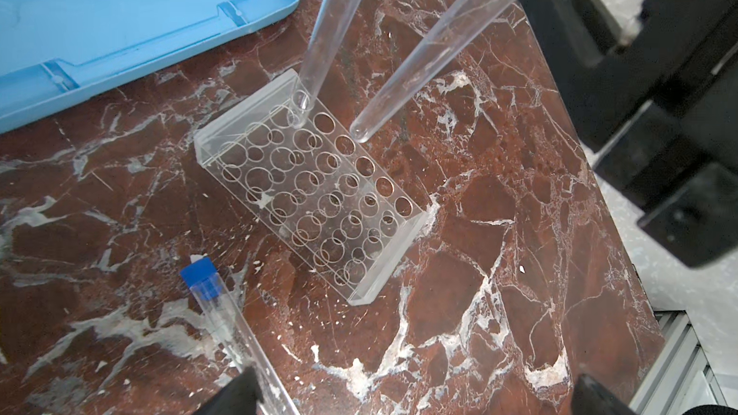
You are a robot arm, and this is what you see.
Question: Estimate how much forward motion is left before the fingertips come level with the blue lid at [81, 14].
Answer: Close to 0.155m.

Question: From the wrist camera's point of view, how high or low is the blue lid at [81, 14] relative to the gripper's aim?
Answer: Nudge it 0.100m up.

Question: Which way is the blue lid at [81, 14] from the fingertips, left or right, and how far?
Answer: 0.189m to the left, approximately.

